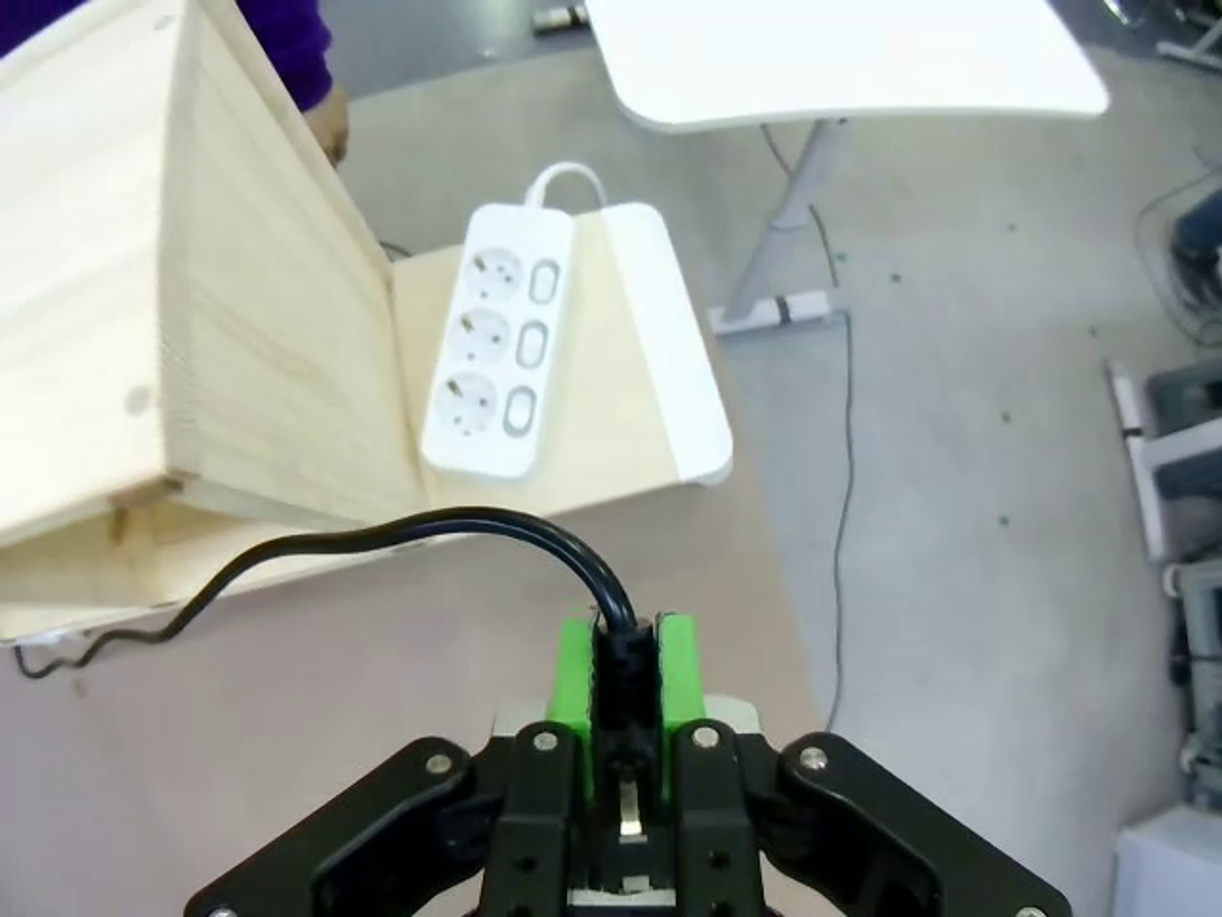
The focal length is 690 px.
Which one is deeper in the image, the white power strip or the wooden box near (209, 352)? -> white power strip
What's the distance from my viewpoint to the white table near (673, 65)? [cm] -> 56.5
